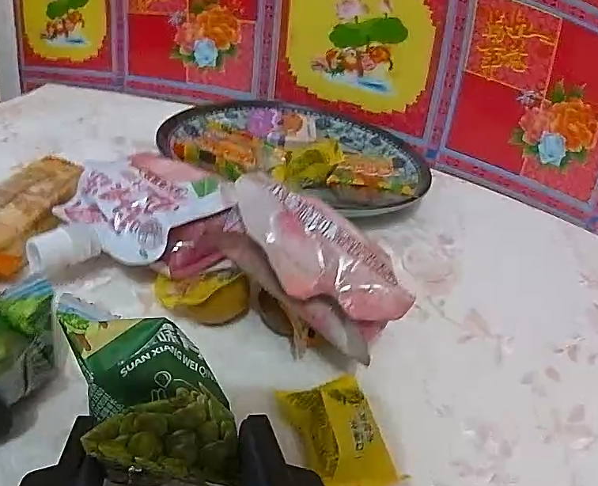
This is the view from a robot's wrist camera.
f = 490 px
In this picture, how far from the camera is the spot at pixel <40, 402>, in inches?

5.4 in.

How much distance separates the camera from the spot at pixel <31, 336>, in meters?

0.129 m.

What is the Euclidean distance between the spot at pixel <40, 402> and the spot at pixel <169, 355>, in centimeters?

6.0 cm.

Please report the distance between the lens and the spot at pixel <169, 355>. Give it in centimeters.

11.6 cm.

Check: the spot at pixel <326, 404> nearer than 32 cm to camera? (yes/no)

Yes.

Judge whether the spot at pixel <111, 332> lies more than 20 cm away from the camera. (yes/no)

No.

